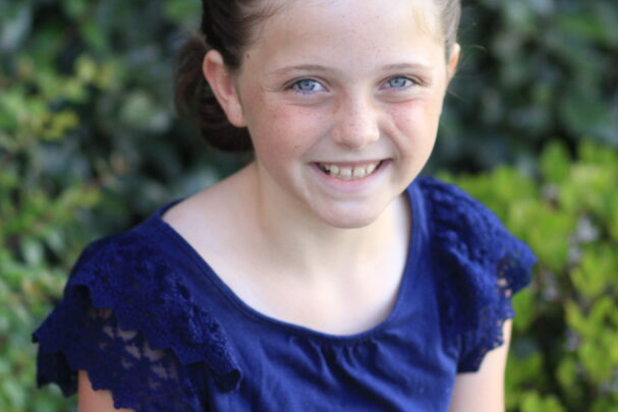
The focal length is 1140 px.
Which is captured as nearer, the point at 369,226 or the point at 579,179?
the point at 369,226

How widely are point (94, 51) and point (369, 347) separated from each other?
1.59 m

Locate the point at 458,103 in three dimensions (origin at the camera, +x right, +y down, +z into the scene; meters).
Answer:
(0.48, -0.33, 3.61)

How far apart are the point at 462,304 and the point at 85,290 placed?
2.06ft

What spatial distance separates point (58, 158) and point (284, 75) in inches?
62.8

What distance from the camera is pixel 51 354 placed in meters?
1.81

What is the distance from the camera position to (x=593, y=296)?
2.45m

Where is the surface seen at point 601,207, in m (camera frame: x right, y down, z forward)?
(0.71, 0.00, 2.74)

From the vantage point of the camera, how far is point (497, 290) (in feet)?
6.48

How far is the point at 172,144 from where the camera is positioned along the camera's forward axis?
10.8 feet

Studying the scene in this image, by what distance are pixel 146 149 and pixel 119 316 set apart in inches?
63.8

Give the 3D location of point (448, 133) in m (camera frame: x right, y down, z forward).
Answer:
(0.43, -0.22, 3.46)

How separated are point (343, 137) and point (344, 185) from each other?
81mm

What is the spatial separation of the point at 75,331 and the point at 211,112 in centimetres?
47

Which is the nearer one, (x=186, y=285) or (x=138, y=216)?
(x=186, y=285)

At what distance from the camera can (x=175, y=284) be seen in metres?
1.70

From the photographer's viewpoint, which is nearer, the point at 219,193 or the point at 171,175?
the point at 219,193

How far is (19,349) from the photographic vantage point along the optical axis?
7.74ft

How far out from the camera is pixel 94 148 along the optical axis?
3.19m

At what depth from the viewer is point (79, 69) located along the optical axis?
2.84 m

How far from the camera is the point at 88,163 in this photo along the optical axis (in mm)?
3160
